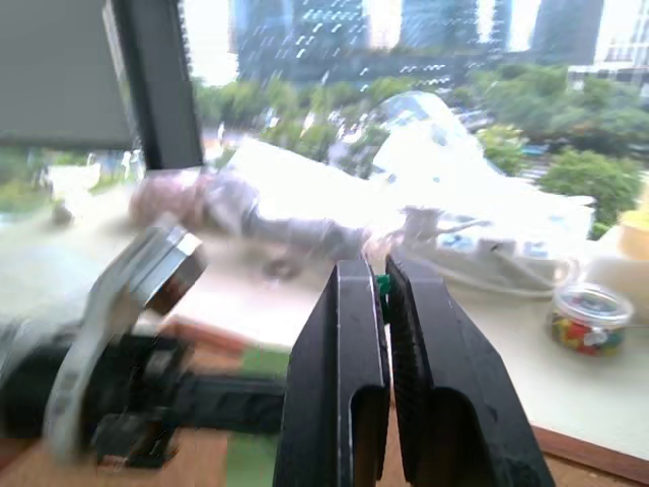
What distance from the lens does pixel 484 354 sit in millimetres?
66

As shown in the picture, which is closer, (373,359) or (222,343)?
(373,359)

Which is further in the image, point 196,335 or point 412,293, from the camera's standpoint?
point 196,335

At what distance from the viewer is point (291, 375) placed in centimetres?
6.4

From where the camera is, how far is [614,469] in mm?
238

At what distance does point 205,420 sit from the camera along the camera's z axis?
163mm

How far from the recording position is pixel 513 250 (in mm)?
367

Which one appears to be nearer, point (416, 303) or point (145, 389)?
point (416, 303)

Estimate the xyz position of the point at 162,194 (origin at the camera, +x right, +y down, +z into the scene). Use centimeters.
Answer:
(-23.7, -7.4, 60.3)

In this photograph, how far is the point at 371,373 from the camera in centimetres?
6.0

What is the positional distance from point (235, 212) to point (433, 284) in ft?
1.436

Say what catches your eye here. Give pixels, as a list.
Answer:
- tiny green-headed pushpin [382,285]

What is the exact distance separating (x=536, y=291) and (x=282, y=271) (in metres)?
0.261

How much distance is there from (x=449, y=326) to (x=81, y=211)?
88.3 centimetres

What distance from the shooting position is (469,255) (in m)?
0.379

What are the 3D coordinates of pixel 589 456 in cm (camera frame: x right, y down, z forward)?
(17.1, 13.5, 24.7)

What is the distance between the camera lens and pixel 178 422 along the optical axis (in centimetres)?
16.2

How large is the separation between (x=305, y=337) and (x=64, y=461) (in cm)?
14.1
